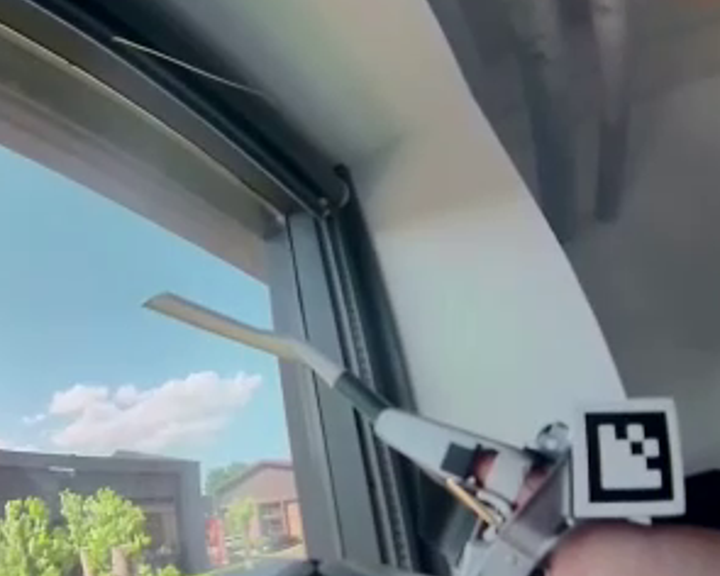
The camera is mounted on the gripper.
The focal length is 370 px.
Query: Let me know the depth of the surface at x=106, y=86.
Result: 36.9 centimetres
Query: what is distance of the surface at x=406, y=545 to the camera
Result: 37.6 centimetres
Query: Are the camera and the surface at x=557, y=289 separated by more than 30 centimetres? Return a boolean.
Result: True
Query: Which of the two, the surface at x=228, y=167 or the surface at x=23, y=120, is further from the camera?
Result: The surface at x=228, y=167
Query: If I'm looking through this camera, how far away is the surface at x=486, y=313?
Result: 49.3 centimetres
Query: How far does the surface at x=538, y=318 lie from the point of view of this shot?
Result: 45.9 centimetres
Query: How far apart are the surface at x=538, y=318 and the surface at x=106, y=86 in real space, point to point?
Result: 58.9 centimetres
